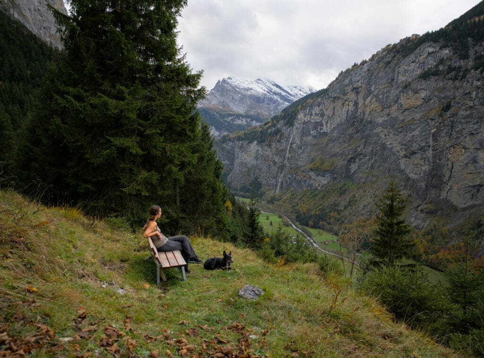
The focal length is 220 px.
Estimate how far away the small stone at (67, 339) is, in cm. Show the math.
Opposite edges: (58, 340), (74, 339)
True span ≈ 15.6 cm
Span in the image = sqrt((74 - 58)^2 + (340 - 339)^2) = 16 px
Distance from the camera = focal length * true span / span in the image = 220 * 15.6 / 16 = 214.5 cm
